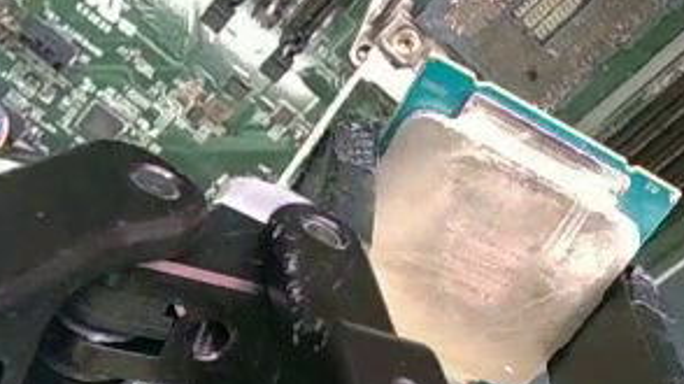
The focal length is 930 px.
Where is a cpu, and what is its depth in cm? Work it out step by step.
Position in the image: (496, 245)
Edges: (376, 178), (594, 306)
Size in the image = √((594 − 376)² + (306 − 178)²) = 253 px
True size ≈ 4.1 cm
Distance from the camera = focal length × true size ÷ size in the image = 930 × 4.1 ÷ 253 = 15.1 cm
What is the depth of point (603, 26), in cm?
26.3
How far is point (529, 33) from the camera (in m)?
0.26
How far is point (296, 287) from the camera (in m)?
0.10
